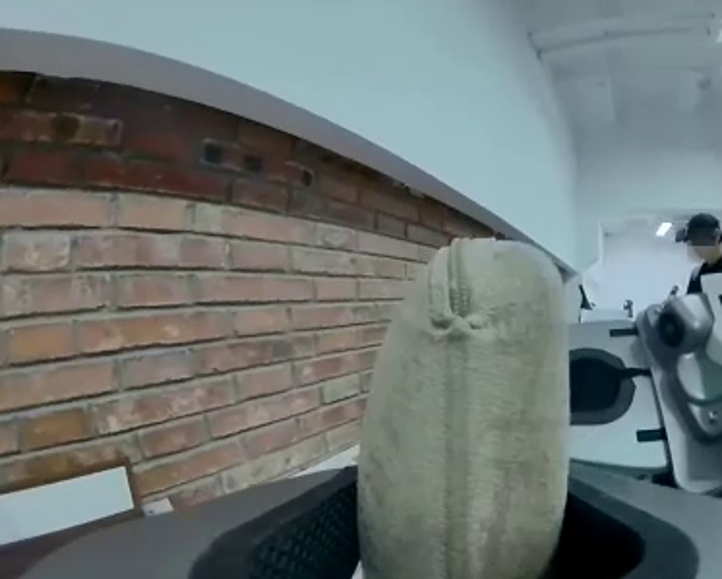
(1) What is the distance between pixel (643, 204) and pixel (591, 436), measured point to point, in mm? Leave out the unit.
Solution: 3350
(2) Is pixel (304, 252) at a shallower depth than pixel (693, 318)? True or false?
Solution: False.
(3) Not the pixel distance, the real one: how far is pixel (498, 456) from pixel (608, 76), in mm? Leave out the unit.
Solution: 2860
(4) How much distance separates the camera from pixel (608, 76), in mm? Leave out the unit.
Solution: 1498
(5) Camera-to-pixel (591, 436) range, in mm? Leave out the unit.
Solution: 95
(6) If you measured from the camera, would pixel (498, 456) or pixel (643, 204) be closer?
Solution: pixel (498, 456)
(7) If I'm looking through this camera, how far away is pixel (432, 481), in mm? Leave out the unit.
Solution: 71
